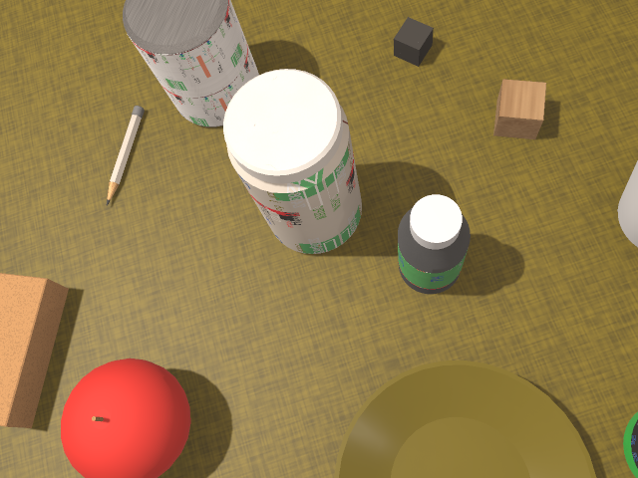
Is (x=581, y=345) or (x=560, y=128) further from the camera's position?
(x=560, y=128)

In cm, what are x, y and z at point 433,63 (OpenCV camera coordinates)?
(9.2, -14.2, 51.4)

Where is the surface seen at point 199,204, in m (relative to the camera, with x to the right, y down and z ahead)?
(-0.094, -0.027, 0.501)

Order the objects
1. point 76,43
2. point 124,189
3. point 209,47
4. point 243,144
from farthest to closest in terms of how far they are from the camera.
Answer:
point 76,43 > point 124,189 > point 209,47 > point 243,144

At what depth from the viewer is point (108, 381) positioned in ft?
1.289

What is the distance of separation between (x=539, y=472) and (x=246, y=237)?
0.853ft

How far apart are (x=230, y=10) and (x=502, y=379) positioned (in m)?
0.307

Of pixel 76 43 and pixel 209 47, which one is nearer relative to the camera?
pixel 209 47

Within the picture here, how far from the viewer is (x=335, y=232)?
44.0 centimetres

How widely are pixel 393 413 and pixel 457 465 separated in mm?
52

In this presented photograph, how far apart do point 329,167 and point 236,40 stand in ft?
0.505

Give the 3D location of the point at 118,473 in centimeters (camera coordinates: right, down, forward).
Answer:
(-12.1, 14.1, 38.2)

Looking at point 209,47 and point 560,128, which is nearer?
point 209,47

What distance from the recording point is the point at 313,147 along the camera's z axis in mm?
342

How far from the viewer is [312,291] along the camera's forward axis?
1.532 ft

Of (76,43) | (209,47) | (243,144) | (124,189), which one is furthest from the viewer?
(76,43)

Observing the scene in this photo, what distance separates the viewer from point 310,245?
450 mm

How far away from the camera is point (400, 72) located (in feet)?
1.689

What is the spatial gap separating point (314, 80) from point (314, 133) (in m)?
0.034

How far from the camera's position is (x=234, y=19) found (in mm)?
445

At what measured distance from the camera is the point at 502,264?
455 mm

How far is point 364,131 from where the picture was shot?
50.2 centimetres

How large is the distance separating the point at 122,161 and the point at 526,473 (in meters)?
0.376
